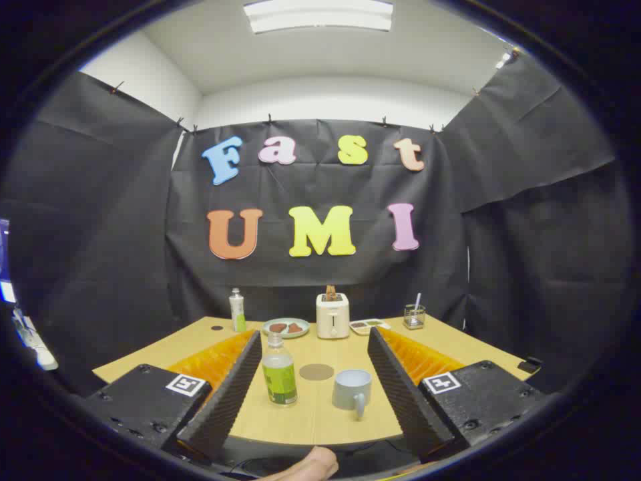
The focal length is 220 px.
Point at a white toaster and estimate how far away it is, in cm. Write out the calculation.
Location: (332, 316)
Edges: (316, 316), (348, 315)
Size in pixels = √((348 − 316)² + (316 − 315)²) = 32 px
Actual size ≈ 12.0 cm
Distance from the camera = focal length × actual size / size in pixels = 220 × 12.0 / 32 = 82.5 cm
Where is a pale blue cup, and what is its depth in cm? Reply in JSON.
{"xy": [351, 390], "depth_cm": 31.3}
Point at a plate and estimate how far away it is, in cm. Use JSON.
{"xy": [286, 327], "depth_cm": 87.5}
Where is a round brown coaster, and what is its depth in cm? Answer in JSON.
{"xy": [316, 371], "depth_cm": 49.9}
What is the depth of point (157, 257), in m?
0.944
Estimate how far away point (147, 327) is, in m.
0.774
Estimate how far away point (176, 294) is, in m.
1.019
